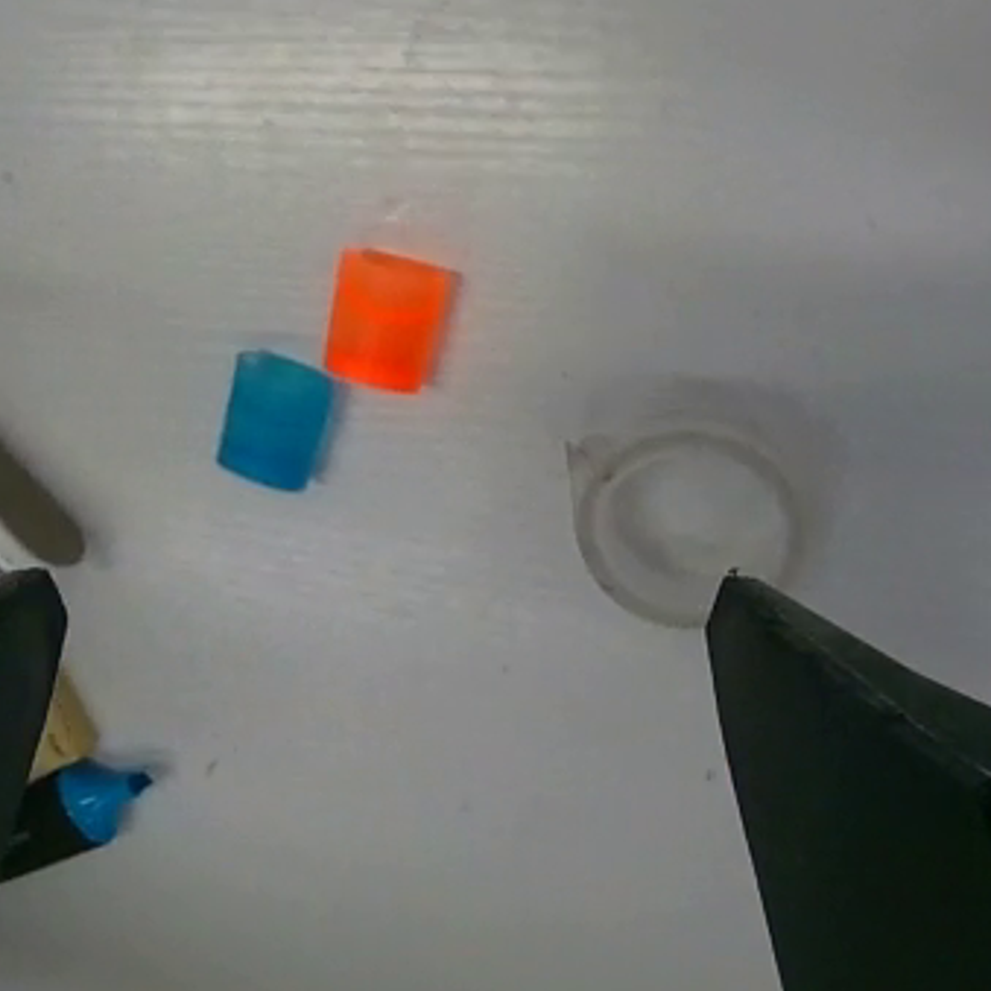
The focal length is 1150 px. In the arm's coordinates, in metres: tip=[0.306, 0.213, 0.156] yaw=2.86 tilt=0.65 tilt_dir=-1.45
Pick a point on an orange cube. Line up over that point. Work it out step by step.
Orange cube: at (393, 320)
Where the gripper would land: (573, 382)
Offset right in the picture ≈ -0.044 m
Offset up in the picture ≈ 0.014 m
Picture right, in the arm's axes = (cos(yaw), sin(yaw)) = (cos(2.86), sin(2.86)) = (-0.961, 0.278)
Picture up, in the arm's axes = (-sin(yaw), cos(yaw)) = (-0.278, -0.961)
Move = offset right × picture right + offset up × picture up = -0.044 × (-0.961, 0.278) + 0.014 × (-0.278, -0.961) = (0.038, -0.026) m
Goal = tip + move = (0.306, 0.213) + (0.038, -0.026) = (0.344, 0.187) m
Length of the move = √(0.038² + (-0.026)²) = 0.046 m
Lined up already (within 0.02 m)? 0.046 ≥ 0.02, so no
